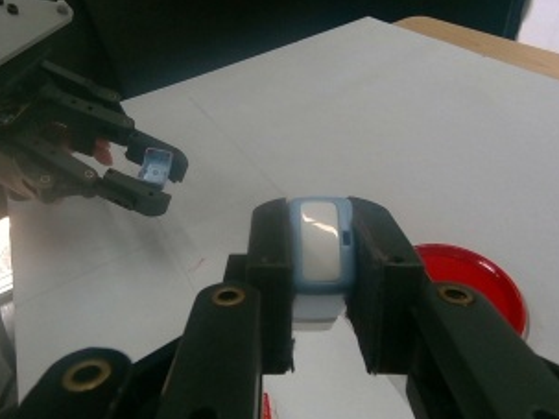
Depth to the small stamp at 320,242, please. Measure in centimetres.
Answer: About 9.0 cm.
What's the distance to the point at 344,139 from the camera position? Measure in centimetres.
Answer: About 35.6 cm from the camera.
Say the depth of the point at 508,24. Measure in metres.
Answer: Maybe 1.415 m.
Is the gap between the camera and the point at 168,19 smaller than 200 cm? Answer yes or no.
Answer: yes
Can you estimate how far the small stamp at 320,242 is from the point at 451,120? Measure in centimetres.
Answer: Around 31.4 cm, point to point.
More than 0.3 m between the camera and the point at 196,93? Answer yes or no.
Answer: yes
